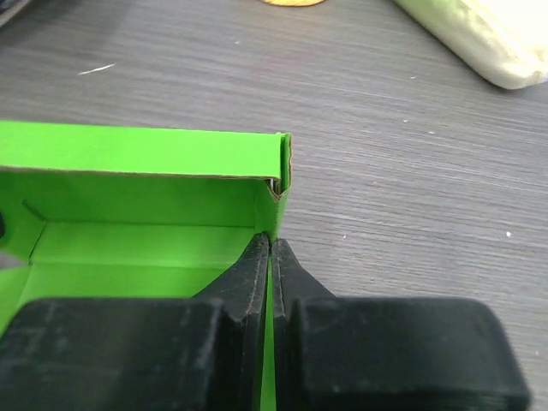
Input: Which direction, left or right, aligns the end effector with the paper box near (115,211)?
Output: Hmm, left.
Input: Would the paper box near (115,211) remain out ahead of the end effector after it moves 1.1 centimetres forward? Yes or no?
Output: yes
